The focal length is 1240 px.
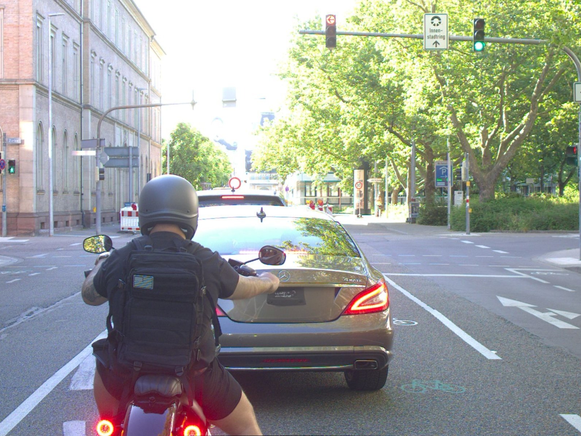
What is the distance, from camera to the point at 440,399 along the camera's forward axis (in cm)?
940

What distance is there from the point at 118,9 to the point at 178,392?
213ft

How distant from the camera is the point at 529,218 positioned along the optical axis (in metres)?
53.7

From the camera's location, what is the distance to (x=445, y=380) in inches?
410

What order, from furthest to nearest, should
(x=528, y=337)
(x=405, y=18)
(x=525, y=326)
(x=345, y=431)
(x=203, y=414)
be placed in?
(x=405, y=18)
(x=525, y=326)
(x=528, y=337)
(x=345, y=431)
(x=203, y=414)

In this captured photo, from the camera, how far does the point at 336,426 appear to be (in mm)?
8392

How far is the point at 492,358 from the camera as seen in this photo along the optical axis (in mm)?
11929

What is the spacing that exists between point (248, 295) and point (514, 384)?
545 cm

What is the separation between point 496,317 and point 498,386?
5934 mm

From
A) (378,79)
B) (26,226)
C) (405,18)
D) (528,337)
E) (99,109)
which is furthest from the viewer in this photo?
(378,79)

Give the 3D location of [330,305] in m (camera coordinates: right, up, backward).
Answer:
(0.28, -0.60, -8.58)

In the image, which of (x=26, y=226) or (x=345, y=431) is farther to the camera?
(x=26, y=226)

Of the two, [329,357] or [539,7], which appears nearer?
[329,357]

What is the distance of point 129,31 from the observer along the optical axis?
239ft

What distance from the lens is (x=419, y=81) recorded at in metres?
57.9

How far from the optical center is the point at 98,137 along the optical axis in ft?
199

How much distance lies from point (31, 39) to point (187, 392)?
148 feet

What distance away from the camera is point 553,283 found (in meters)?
23.2

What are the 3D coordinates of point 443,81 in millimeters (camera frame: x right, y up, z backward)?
(6823, 6049, -55482)

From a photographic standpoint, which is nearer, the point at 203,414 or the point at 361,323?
the point at 203,414

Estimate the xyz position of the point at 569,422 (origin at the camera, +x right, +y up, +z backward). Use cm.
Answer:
(191, -139, -855)

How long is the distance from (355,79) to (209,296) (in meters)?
71.5

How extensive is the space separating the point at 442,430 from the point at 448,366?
3.06m
